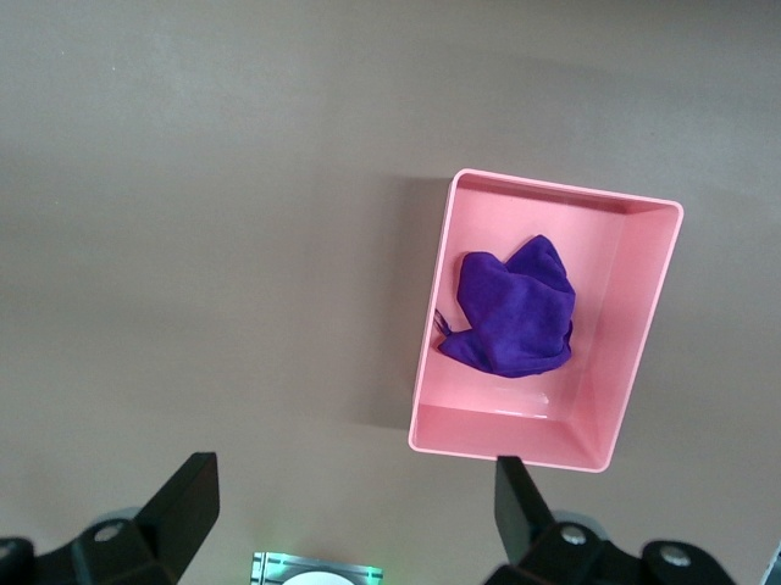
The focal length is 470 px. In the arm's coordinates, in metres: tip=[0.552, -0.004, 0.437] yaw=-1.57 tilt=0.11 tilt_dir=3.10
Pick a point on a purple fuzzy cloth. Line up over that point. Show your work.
Purple fuzzy cloth: pixel (513, 307)
Going straight down, the gripper lands at: (382, 263)
Offset right in the picture ~ 0.154 m
Offset up in the picture ~ -0.048 m
Picture right, in the arm's axes = (cos(yaw), sin(yaw)) = (cos(-1.57), sin(-1.57)) = (0.001, -1.000)
Picture up, in the arm's axes = (-sin(yaw), cos(yaw)) = (1.000, 0.001)
Move = offset right * picture right + offset up * picture up = 0.154 * (0.001, -1.000) + (-0.048) * (1.000, 0.001) = (-0.048, -0.154) m
New position = tip + move = (0.552, -0.004) + (-0.048, -0.154) = (0.504, -0.158) m
Distance to move = sqrt((-0.048)**2 + (-0.154)**2) = 0.161 m
Lined up to begin with (within 0.02 m)? 0.161 >= 0.02, so no
